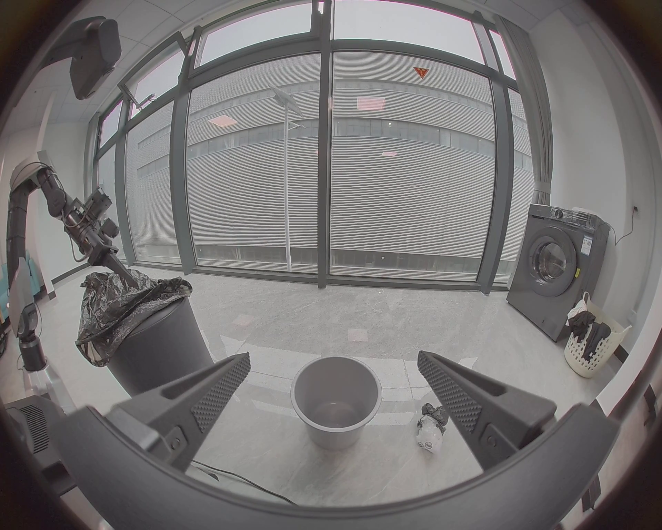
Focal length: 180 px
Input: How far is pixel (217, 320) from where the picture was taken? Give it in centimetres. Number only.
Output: 98.7
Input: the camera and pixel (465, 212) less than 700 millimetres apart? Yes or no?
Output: no
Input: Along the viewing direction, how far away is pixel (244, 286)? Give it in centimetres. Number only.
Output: 143.2
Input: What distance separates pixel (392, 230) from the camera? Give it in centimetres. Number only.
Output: 135.7
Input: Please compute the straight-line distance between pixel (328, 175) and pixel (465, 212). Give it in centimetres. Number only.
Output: 115.6
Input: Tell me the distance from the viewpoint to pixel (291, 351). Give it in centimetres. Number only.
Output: 80.9
